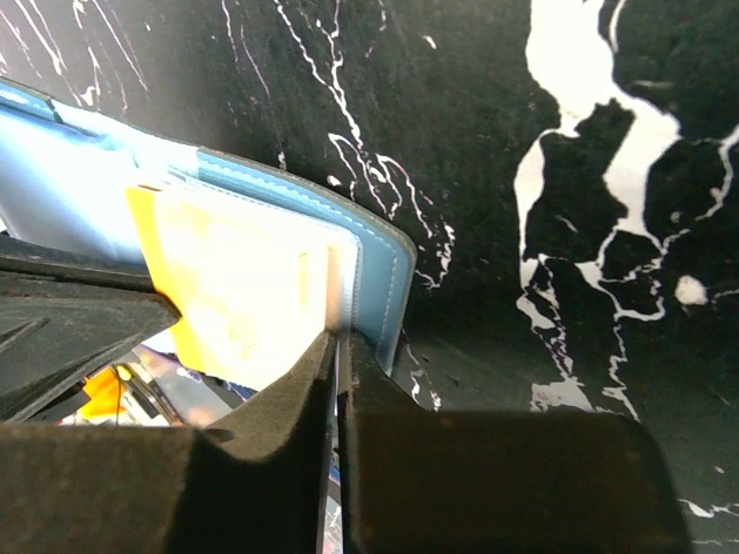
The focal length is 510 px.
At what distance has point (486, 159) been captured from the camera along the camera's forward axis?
8.1 centimetres

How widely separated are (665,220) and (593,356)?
32mm

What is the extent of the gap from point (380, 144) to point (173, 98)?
0.262 ft

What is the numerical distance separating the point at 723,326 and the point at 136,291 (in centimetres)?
14.8

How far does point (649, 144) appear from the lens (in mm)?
62

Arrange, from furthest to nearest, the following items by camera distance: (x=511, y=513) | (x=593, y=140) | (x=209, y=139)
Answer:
(x=209, y=139)
(x=593, y=140)
(x=511, y=513)

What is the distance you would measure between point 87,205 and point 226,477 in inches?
5.13

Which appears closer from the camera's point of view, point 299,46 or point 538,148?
point 538,148

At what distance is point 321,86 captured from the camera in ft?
0.321

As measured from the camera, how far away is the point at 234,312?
6.02 inches

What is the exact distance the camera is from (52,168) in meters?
0.141

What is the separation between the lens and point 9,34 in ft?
0.720

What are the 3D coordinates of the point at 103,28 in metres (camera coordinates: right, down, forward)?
(-0.079, -0.074, 0.150)

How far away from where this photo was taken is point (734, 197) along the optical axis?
0.059m

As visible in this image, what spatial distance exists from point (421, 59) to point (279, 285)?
0.251 ft

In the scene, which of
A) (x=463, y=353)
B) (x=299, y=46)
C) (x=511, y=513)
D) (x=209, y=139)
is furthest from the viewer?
(x=209, y=139)

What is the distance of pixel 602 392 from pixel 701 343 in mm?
24

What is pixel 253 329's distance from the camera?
0.510 ft

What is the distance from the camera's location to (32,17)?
186 millimetres

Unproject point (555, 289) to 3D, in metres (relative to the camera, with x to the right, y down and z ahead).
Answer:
(0.032, 0.002, 0.087)

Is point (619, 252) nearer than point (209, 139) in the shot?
Yes

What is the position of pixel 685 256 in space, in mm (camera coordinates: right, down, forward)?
(42, -3, 68)

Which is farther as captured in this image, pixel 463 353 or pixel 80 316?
pixel 80 316
